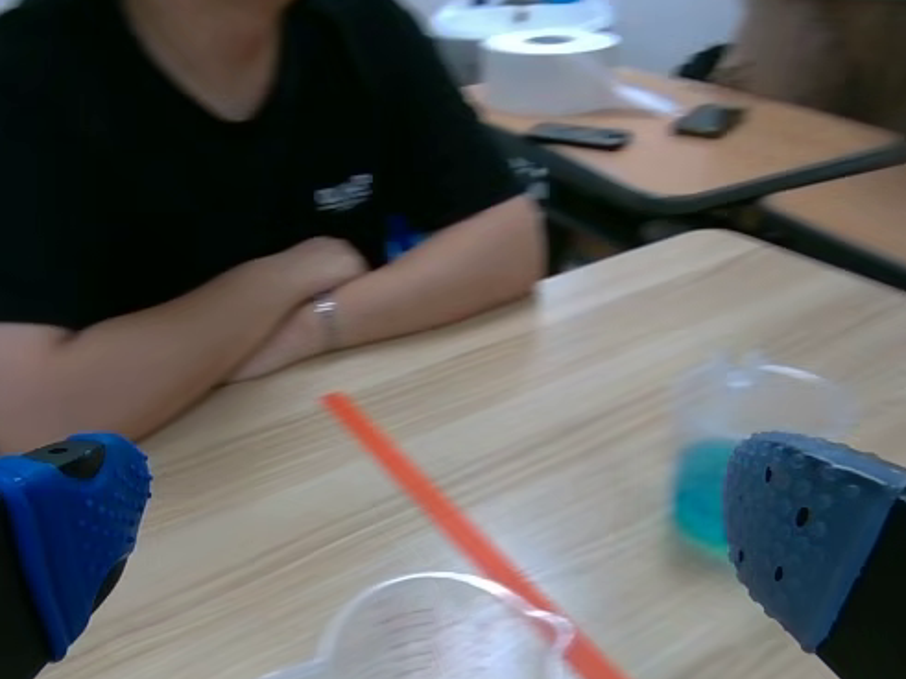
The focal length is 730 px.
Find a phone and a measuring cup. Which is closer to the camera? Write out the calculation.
Phone: pixel (547, 133), depth ≈ 114.5 cm
Measuring cup: pixel (429, 644), depth ≈ 34.2 cm
Comparison: 34.2 < 114.5
Answer: measuring cup
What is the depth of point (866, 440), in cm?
52.1
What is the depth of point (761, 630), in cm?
39.5
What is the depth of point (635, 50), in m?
2.354
